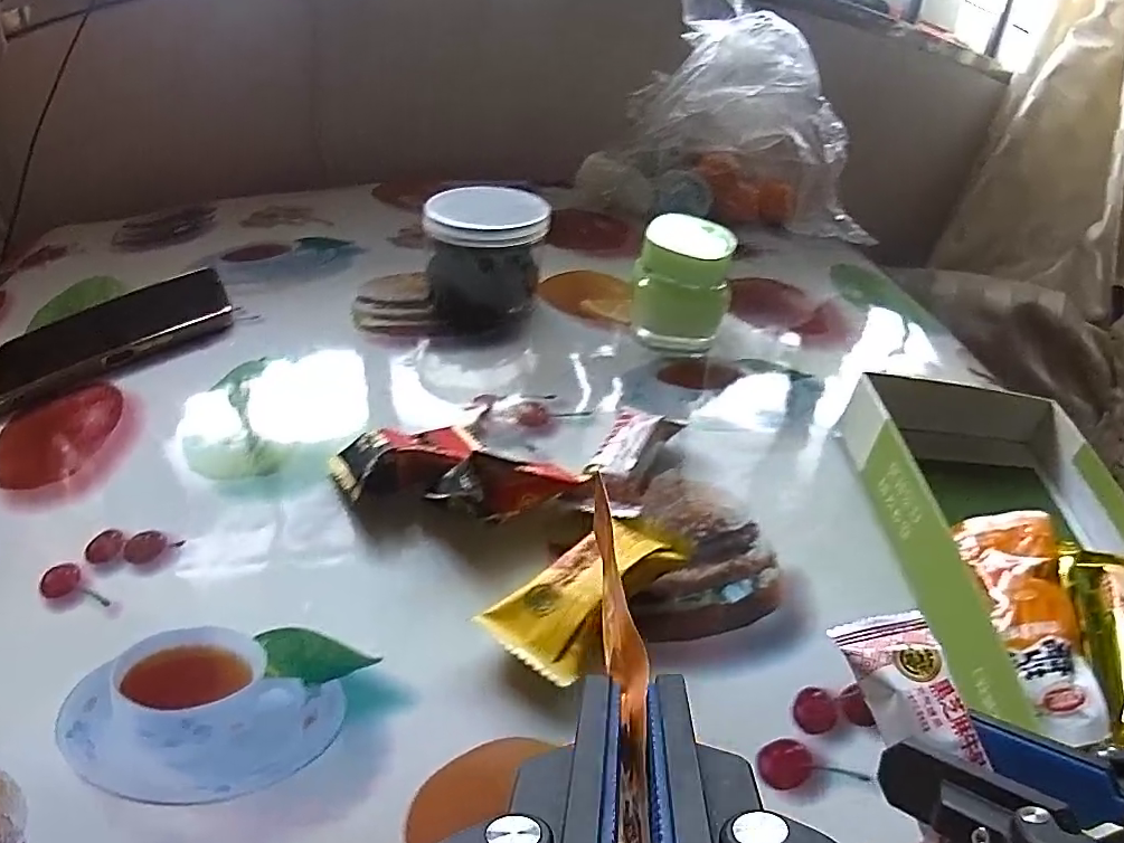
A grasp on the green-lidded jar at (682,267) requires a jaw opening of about 2.1 inches.
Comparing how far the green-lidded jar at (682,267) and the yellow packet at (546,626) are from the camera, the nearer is the yellow packet.
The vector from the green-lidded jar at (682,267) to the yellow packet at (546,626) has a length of 8.4 inches.
